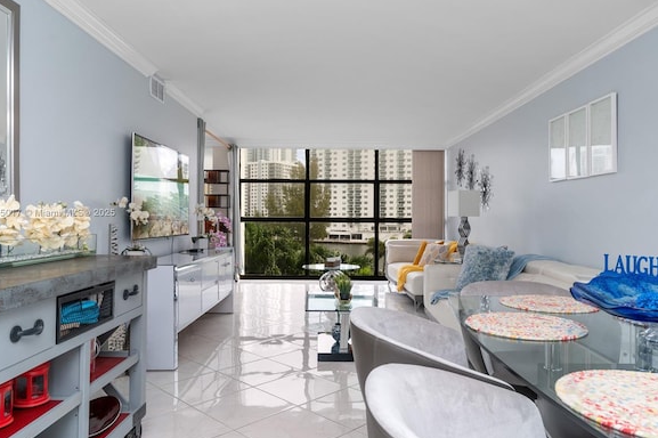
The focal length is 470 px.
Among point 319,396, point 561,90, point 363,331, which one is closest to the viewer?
point 363,331

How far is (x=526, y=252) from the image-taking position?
4.92m

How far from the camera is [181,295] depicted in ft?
12.1

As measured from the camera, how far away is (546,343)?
145cm

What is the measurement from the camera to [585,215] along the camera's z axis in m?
3.78

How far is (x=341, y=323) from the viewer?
13.3 feet

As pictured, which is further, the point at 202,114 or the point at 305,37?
the point at 202,114

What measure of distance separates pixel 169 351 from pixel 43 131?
1.75 m

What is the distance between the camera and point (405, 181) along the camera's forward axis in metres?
8.59

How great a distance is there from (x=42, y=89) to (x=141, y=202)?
4.28 feet

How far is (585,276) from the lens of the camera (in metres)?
3.24

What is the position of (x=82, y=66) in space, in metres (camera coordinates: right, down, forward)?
(-1.61, -1.00, 3.08)

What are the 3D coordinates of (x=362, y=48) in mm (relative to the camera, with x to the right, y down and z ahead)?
(255, -1311, 3595)

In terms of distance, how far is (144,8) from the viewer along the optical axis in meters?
2.94

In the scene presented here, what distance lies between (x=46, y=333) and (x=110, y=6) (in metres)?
2.20

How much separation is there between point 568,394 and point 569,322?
0.73 metres

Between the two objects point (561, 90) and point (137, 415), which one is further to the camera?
point (561, 90)

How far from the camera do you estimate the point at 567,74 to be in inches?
157

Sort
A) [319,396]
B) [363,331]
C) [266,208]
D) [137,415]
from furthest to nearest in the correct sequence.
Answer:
[266,208], [319,396], [137,415], [363,331]

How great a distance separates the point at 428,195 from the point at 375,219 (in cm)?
103

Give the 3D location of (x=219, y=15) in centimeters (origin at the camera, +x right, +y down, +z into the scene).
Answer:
(-71, -131, 302)

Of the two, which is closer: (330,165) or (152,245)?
(152,245)

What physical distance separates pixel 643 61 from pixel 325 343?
124 inches
